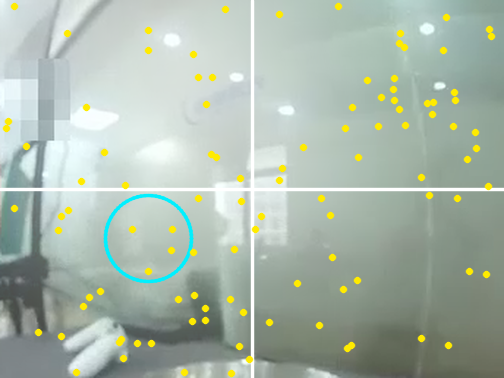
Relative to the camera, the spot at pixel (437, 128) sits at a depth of 40 centimetres.
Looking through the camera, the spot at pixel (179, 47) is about 81 centimetres away.
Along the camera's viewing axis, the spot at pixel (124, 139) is 93 centimetres out.
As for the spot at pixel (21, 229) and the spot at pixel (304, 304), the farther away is the spot at pixel (21, 229).
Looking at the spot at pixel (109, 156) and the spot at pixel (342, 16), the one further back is the spot at pixel (109, 156).
